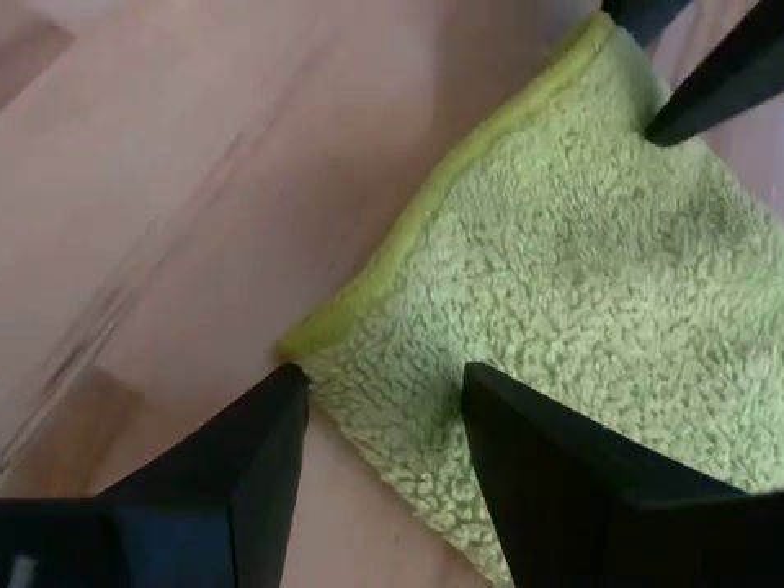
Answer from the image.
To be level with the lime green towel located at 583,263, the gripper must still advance 34 mm.
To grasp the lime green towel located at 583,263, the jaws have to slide right.
